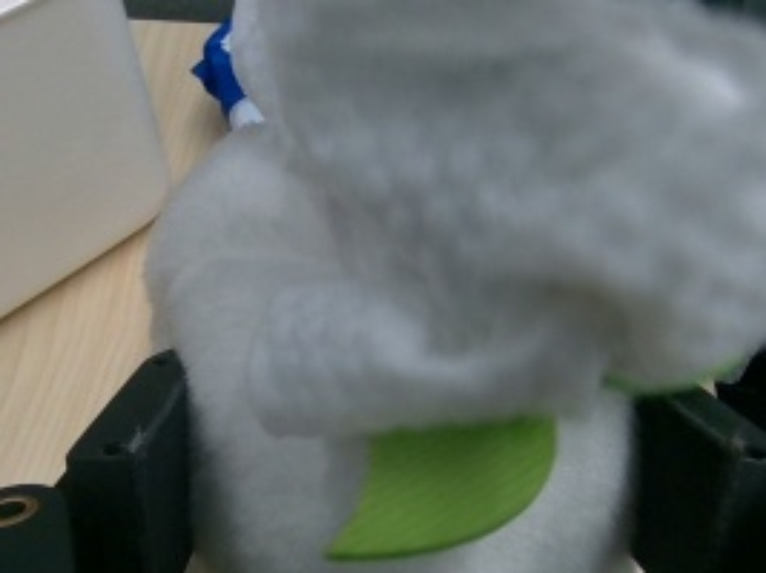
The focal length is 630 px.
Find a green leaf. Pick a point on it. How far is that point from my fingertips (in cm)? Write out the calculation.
Where the fingertips would meet: at (397, 385), depth ≈ 11.4 cm
Green leaf: at (454, 488), depth ≈ 7.4 cm
Forward = object depth - fingertip depth = 7.4 - 11.4 = -4.0 cm
Right of the fingertips ≈ 0.3 cm
Down from the fingertips ≈ 1.0 cm
Total distance = √(forward² + right² + down²) = √((-4.0)² + 0.3² + 1.0²) = 4.1 cm
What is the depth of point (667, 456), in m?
0.079
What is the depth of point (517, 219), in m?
0.066
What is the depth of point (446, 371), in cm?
7.4
